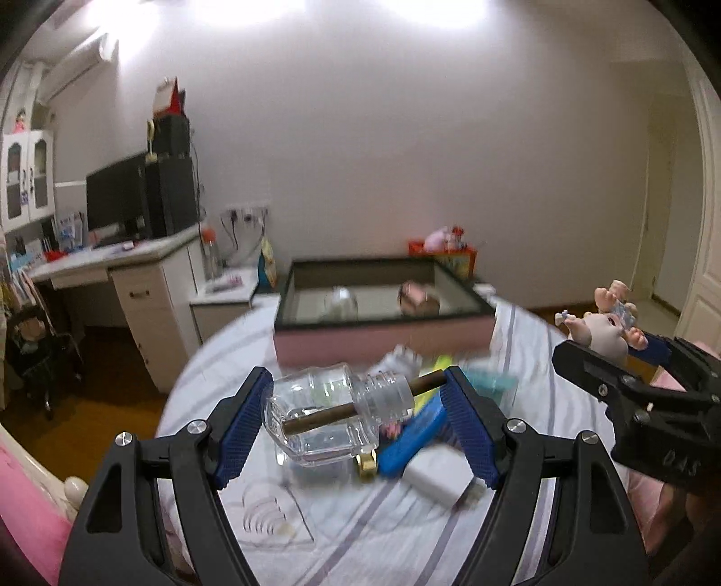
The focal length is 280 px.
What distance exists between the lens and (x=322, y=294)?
1.623ft

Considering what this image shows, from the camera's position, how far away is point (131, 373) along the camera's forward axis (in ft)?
3.950

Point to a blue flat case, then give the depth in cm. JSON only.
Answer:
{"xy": [415, 440], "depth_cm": 19.4}

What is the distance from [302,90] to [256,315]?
1261mm

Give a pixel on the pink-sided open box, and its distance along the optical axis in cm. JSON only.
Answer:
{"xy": [383, 345], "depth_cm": 32.4}

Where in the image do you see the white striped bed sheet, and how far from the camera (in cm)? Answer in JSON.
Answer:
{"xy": [361, 532], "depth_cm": 14.0}

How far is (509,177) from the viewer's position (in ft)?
4.576

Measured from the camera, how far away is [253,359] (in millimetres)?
325

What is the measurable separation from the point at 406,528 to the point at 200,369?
0.936 feet

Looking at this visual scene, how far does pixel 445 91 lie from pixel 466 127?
23.9 cm

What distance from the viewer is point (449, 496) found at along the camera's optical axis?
153mm

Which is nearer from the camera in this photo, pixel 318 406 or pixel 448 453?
pixel 318 406

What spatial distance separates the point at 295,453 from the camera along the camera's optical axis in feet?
0.303

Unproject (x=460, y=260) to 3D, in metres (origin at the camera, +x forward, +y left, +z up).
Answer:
(1.342, -0.548, 0.187)

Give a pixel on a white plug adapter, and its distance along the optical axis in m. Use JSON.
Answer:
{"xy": [440, 482], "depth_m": 0.161}

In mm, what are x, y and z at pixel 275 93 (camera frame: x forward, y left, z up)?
(1086, 396, 1026)

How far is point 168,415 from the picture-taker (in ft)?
0.743

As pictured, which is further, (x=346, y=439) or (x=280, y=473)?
(x=280, y=473)

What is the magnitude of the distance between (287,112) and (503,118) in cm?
124.2

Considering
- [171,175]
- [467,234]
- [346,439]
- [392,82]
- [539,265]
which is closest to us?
[346,439]

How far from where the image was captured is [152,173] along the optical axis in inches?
34.57
